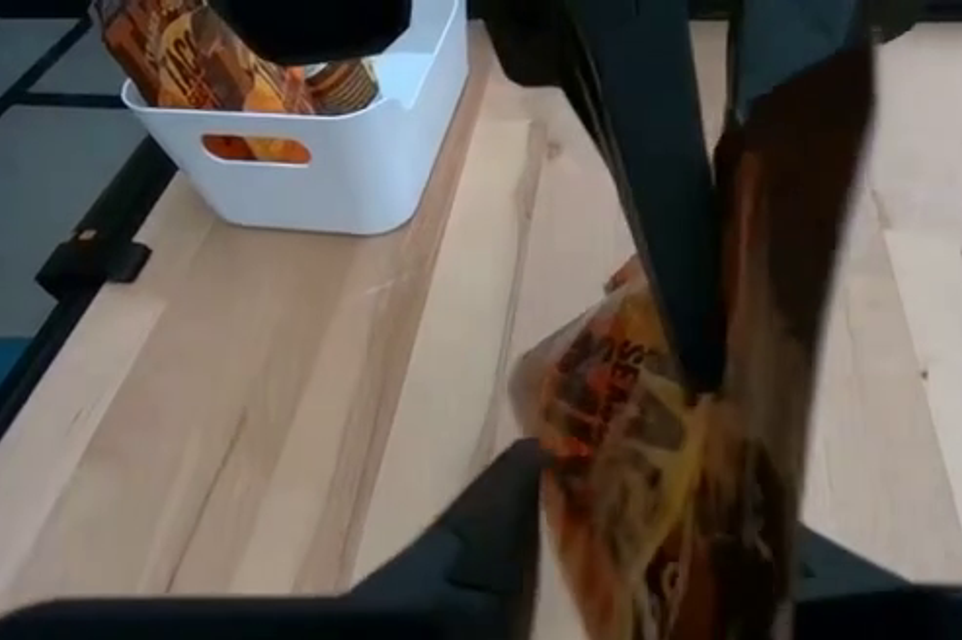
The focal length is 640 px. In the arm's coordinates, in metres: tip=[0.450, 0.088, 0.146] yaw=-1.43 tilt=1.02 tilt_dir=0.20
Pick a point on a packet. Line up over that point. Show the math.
Packet: pixel (681, 486)
Going straight down, the gripper lands at: (588, 461)
Error right in the picture ≈ 0.012 m
Error up in the picture ≈ -0.016 m
Picture right, in the arm's axes = (cos(yaw), sin(yaw)) = (cos(-1.43), sin(-1.43)) = (0.140, -0.990)
Picture up, in the arm's axes = (-sin(yaw), cos(yaw)) = (0.990, 0.140)
Move = error right × picture right + error up × picture up = 0.012 × (0.140, -0.990) + (-0.016) × (0.990, 0.140) = (-0.014, -0.014) m
Goal = tip + move = (0.450, 0.088) + (-0.014, -0.014) = (0.436, 0.074) m
Distance to move = √((-0.014)² + (-0.014)²) = 0.01980 m
Already lined up (within 0.02 m)? 0.01980 < 0.02, so yes
